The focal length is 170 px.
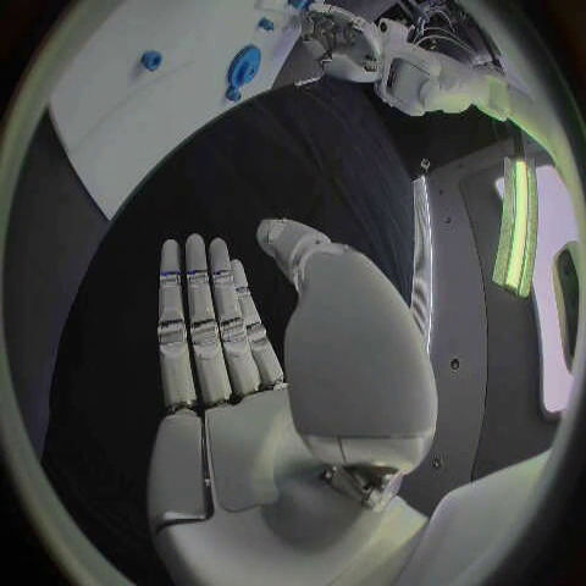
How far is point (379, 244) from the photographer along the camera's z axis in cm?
111.8

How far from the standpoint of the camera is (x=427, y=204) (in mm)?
1733

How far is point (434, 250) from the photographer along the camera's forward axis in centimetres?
150.8

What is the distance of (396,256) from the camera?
4.345ft

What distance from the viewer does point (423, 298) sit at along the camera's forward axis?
145.5 centimetres
